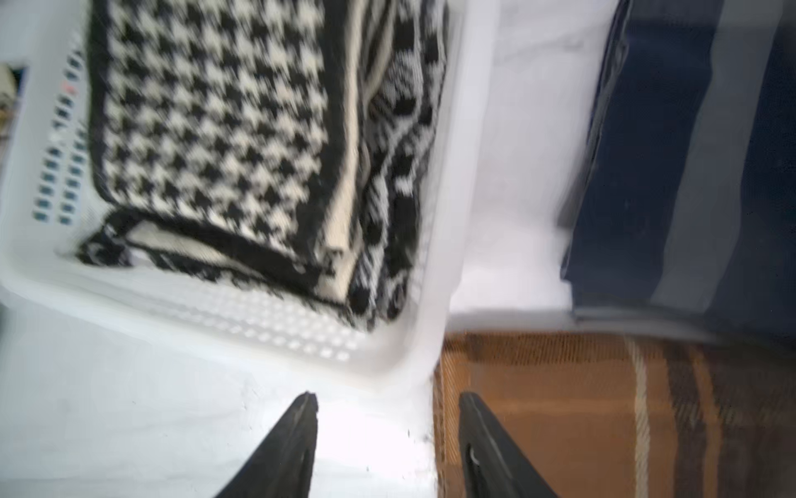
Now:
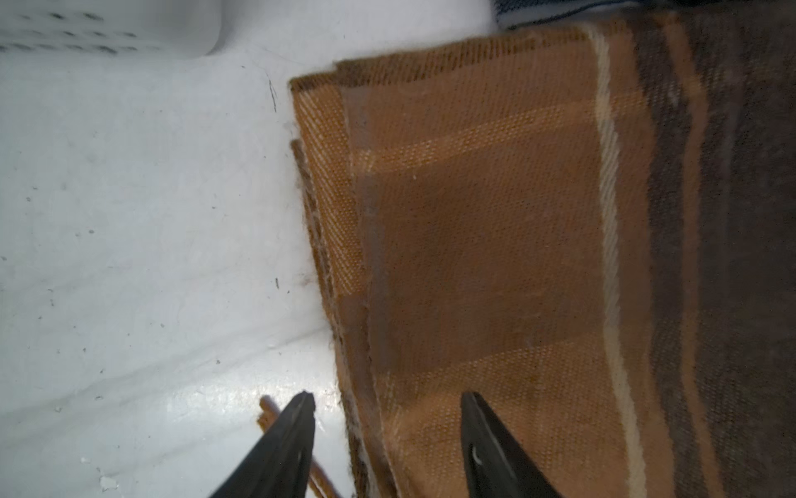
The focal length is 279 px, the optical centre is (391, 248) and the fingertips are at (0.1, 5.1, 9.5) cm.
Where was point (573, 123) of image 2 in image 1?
[615, 412]
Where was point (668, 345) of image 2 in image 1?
out of view
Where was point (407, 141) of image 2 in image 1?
[502, 399]
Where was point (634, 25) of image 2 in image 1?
[669, 355]
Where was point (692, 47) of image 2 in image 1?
[713, 385]
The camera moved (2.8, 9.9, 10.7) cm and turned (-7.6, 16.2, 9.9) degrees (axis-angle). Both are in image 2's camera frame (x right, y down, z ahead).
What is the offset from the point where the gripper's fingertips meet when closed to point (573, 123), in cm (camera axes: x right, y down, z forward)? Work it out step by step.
In image 1: (615, 412)
Lens distortion: small, but non-square pixels can throw off triangulation
Depth by eye ≈ 12.2 cm
Right of the camera ≈ 8.0 cm
Down from the camera ≈ -5.1 cm
Offset = (right, down, depth) - fingertips = (8.0, -5.1, 12.2) - (0.1, 5.1, 9.5) = (7.9, -10.2, 2.7) cm
Between the fingers? no
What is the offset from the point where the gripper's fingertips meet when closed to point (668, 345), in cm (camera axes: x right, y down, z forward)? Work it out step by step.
In image 1: out of view, so can't triangulate
Depth by eye ≈ 13.6 cm
Right of the camera ≈ 13.6 cm
Down from the camera ≈ 4.4 cm
Offset = (right, down, depth) - fingertips = (13.6, 4.4, 13.6) - (0.1, 5.1, 9.5) = (13.5, -0.7, 4.1) cm
Between the fingers? no
